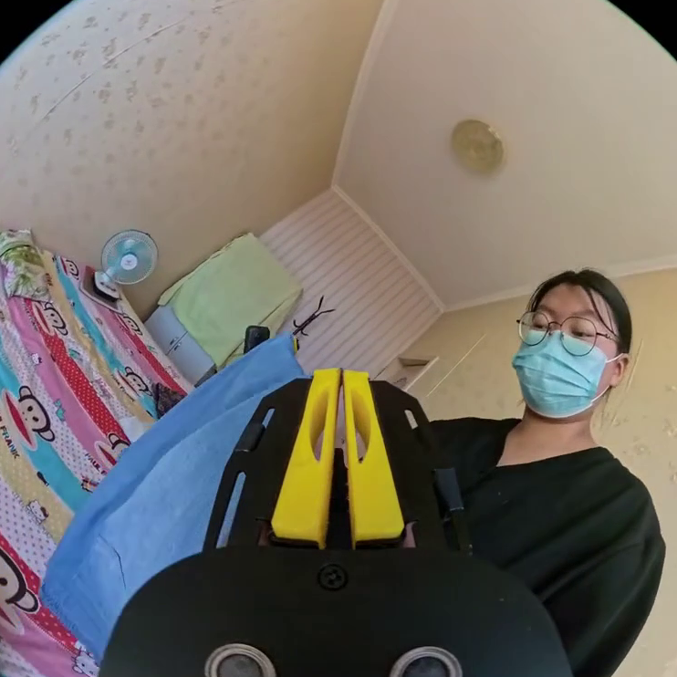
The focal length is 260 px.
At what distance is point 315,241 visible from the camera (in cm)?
256.1

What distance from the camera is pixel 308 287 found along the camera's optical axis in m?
2.49

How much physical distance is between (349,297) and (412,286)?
2.375 feet

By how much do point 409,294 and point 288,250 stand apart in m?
1.33

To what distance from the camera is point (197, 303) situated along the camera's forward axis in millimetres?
2044

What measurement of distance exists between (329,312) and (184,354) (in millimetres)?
1392

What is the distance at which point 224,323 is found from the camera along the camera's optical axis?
2098 millimetres

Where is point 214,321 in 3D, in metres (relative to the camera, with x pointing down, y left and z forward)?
(-0.168, 1.060, 2.075)

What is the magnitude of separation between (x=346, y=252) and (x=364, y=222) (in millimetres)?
445

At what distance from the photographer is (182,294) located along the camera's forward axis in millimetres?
2010

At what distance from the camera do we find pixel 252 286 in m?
2.20

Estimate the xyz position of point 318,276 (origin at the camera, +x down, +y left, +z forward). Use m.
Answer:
(-0.622, 0.194, 2.521)

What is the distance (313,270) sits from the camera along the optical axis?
2518 mm

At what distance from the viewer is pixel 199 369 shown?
200.9cm

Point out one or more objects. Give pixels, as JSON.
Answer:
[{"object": "jeans", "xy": [168, 496]}]
